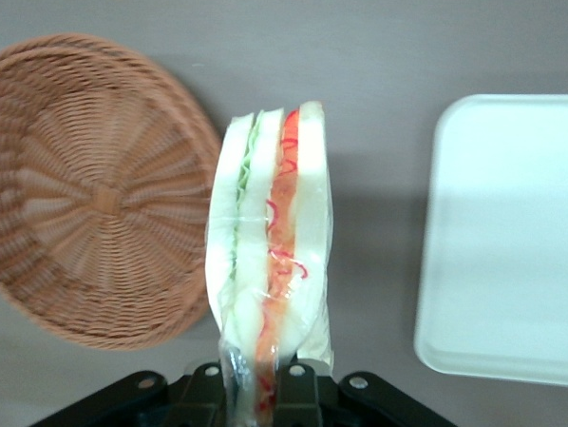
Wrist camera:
From the camera's viewpoint, is the basket at (91,194) closer in than the tray at (514,237)?
Options: No | Yes
=> No
Camera distance of the point at (376,4)?
Options: 65 millimeters | 315 millimeters | 692 millimeters | 143 millimeters
=> 315 millimeters
What's the distance to the point at (373,416) from the camera position?
Options: 94 millimeters | 192 millimeters | 46 millimeters
=> 94 millimeters
the point at (464,418) further from lens than the point at (98,374)
Options: No | Yes
=> No
In this photo, does the point at (199,400) lie less than 140 millimeters from the point the shot was taken from?
Options: No | Yes
=> Yes
Which is more close to camera, the point at (126,262) or the point at (314,134)?
Options: the point at (314,134) | the point at (126,262)
=> the point at (314,134)
